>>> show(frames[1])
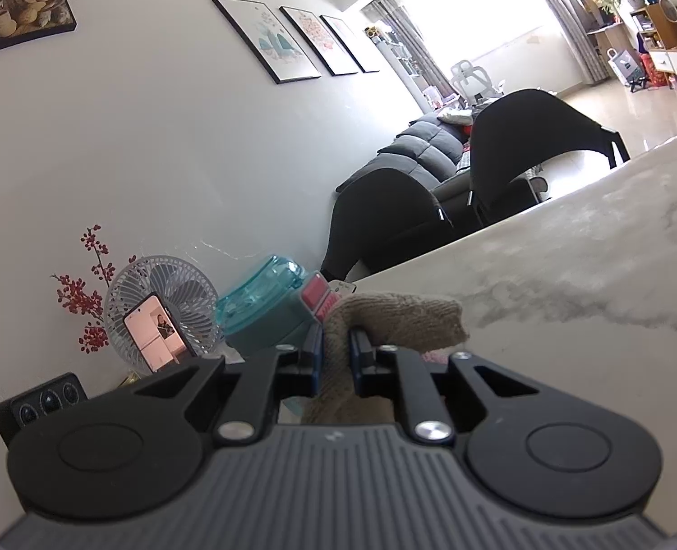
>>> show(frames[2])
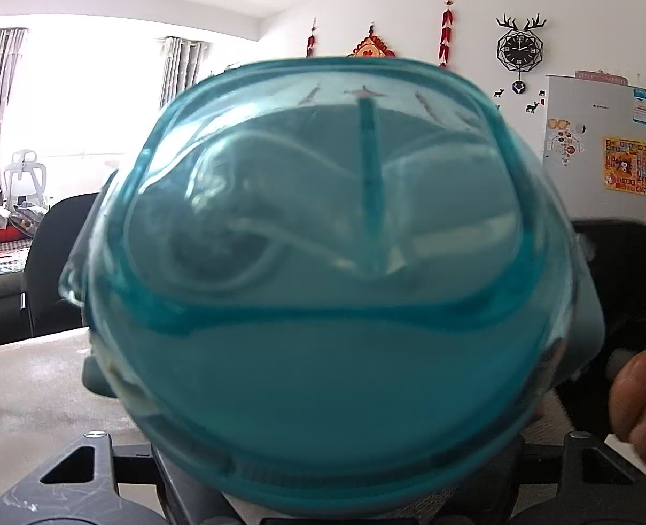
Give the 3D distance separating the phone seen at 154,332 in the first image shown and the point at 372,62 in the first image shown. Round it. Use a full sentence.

Measured in 3D, the distance from the phone seen at 154,332 in the first image shown to the point at 372,62 in the first image shown is 131in.

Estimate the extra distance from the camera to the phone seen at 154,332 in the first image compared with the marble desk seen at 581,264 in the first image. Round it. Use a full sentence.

The distance from the camera to the phone seen at 154,332 in the first image exceeds that to the marble desk seen at 581,264 in the first image by 4in.

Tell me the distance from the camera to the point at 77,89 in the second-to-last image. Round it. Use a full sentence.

The point at 77,89 in the second-to-last image sits 25in from the camera.

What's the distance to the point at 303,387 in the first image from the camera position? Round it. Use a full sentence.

The z-distance from the camera to the point at 303,387 in the first image is 3in.

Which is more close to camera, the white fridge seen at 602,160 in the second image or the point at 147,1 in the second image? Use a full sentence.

Comparing the white fridge seen at 602,160 in the second image with the point at 147,1 in the second image, the nearer to the camera is the white fridge seen at 602,160 in the second image.

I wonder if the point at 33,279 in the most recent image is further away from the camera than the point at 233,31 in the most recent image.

No.

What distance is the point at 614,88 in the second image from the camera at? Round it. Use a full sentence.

The distance between the lens and the point at 614,88 in the second image is 49in.

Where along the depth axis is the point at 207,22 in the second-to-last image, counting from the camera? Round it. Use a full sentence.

From the lens, the point at 207,22 in the second-to-last image is about 45in away.

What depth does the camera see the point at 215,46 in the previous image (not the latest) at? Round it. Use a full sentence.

Along the camera's viewing axis, the point at 215,46 in the previous image (not the latest) is 45in out.

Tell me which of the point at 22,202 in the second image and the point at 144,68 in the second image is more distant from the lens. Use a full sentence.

Between the point at 144,68 in the second image and the point at 22,202 in the second image, the one that lies farther from the camera is the point at 144,68 in the second image.

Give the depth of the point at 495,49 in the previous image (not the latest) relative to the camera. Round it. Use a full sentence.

The distance from the camera to the point at 495,49 in the previous image (not the latest) is 123in.

